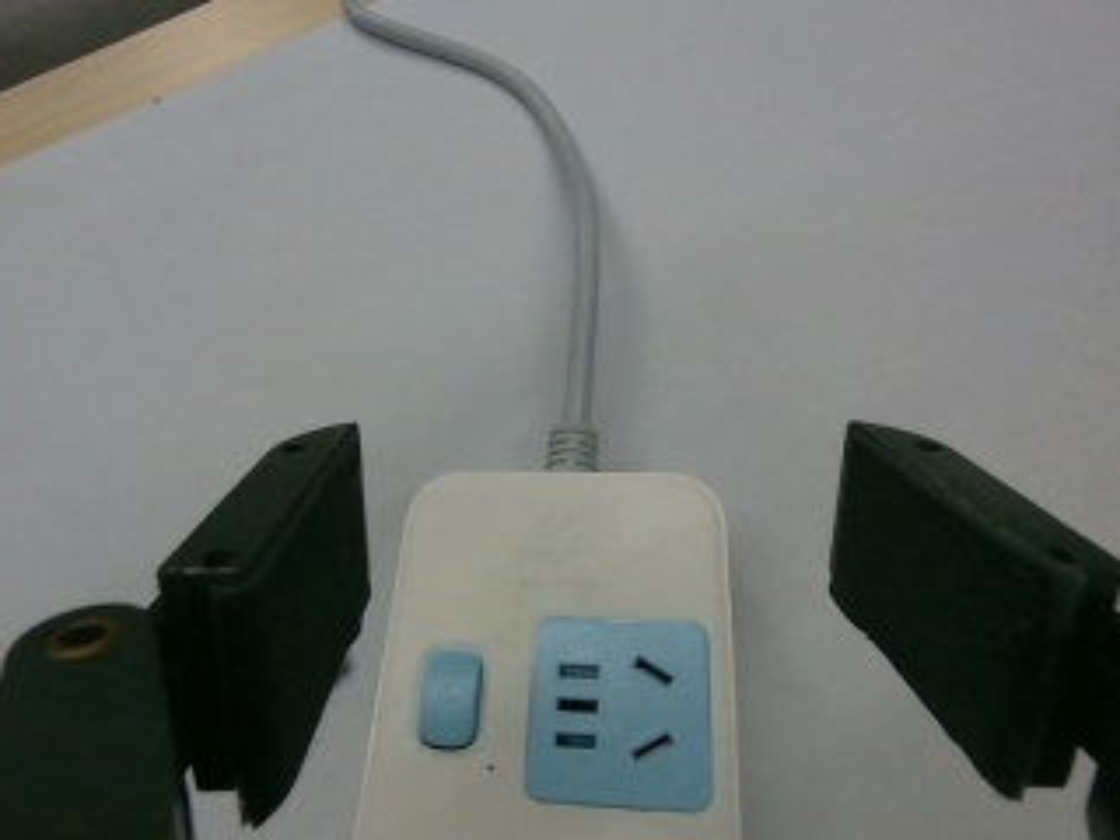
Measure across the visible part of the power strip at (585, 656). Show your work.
Real size ~ 7.0 cm
Edge pixels: (383, 656), (733, 656)
Size in pixels = 733 - 383 = 350 px
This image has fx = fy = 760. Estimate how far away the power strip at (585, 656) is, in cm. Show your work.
Distance from the camera = focal length * real size / size in pixels = 760 * 7.0 / 350 = 15.2 cm
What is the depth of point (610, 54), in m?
0.29
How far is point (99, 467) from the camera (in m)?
0.22
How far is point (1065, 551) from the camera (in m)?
0.07
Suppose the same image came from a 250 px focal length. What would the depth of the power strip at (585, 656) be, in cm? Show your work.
Distance from the camera = focal length * real size / size in pixels = 250 * 7.0 / 350 = 5.0 cm
